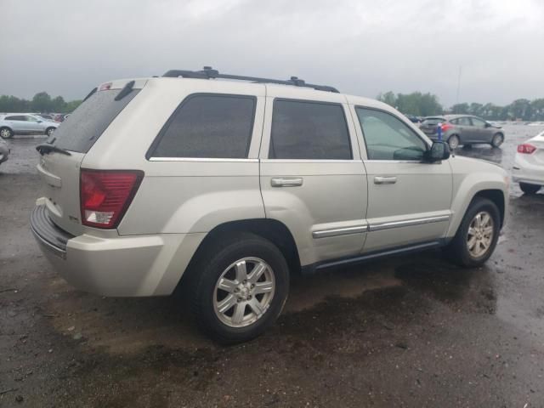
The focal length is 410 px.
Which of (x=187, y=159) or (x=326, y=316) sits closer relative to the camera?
(x=187, y=159)

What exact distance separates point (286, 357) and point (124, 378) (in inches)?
41.7

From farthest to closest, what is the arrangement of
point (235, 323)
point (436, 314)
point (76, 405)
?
point (436, 314)
point (235, 323)
point (76, 405)

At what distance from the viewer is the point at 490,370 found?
272 cm

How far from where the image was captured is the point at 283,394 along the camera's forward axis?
2439mm

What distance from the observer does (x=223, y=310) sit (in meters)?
2.86

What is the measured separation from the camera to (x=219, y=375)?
2.61m

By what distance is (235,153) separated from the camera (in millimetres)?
2838

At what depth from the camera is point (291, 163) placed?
3031 millimetres

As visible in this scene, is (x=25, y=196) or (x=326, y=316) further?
(x=25, y=196)

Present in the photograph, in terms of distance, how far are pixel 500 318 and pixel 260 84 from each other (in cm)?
277

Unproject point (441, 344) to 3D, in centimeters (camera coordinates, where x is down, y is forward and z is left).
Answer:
(104, 300, -125)

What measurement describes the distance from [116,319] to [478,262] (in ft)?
12.3

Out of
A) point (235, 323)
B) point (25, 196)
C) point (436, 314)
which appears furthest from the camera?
point (25, 196)

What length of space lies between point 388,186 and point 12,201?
6.79 metres

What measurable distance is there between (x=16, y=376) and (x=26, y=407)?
1.12 ft

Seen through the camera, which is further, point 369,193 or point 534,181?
point 534,181

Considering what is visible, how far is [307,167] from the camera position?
310cm

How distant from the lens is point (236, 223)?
288 cm

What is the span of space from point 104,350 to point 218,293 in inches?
34.5

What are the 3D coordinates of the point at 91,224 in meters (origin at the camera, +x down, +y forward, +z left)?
(0.13, 2.46, 1.09)

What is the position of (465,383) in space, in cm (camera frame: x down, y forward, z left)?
(114, 258, -123)

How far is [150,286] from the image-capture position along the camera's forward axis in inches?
103
